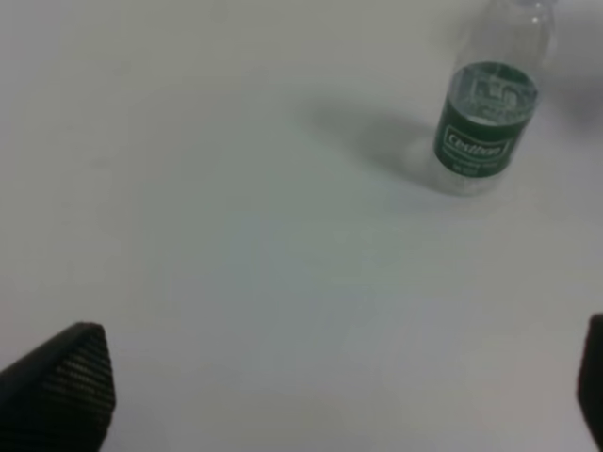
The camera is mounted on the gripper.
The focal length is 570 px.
Q1. Give me the range from the camera to the spot at (x=297, y=287). I need it in inches.
A1. 14.8 inches

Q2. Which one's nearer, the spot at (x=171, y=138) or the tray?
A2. I can't find the tray in this picture.

Q3. Which is the closer of the two, the spot at (x=384, y=373) or the spot at (x=126, y=89)?
A3. the spot at (x=384, y=373)

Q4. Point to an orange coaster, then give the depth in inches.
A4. The camera can't see the orange coaster from here.

Q5. Find a bottle and give the pixel.
A5. (x=482, y=127)

